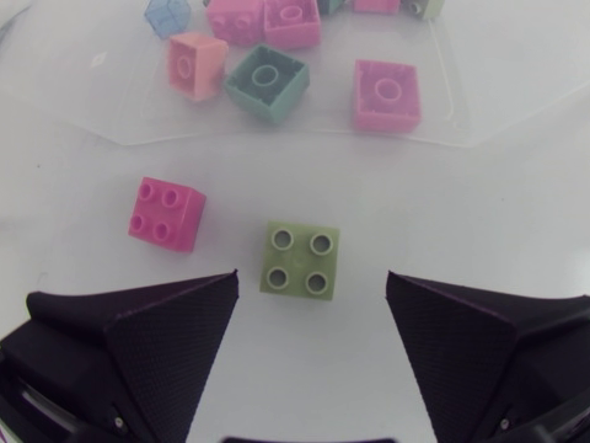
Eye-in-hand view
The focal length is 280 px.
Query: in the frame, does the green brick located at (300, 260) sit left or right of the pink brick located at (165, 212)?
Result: right
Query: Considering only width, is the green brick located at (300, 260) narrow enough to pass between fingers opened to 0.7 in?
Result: nope
